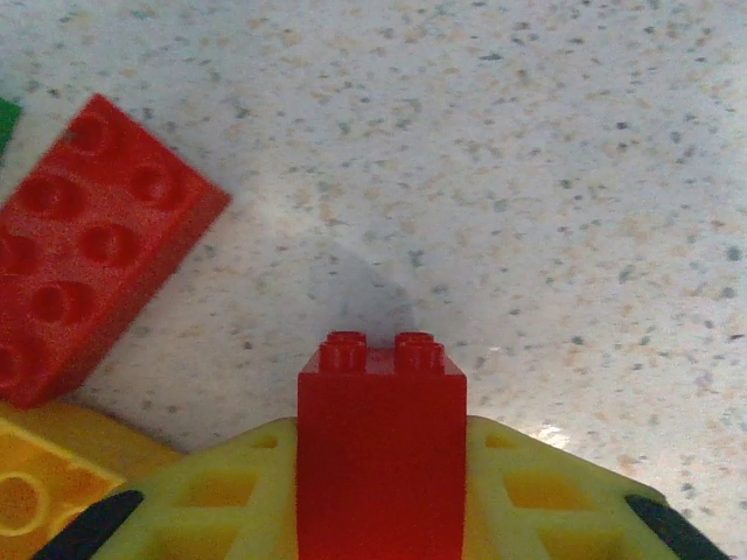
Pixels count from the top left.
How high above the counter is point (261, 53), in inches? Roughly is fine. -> 0
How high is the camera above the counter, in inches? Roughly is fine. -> 5
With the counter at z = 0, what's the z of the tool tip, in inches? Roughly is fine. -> 1
